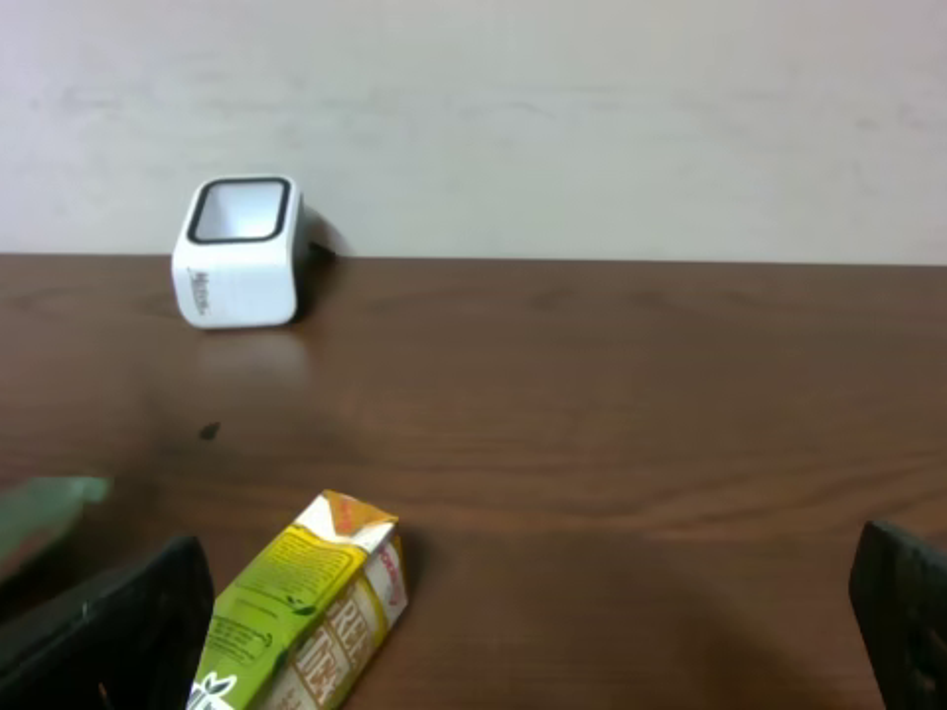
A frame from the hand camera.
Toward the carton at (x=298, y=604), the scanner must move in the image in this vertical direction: down.
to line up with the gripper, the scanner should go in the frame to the right.
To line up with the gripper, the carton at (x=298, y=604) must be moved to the right in this image.
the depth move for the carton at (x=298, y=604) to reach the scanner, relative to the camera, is farther
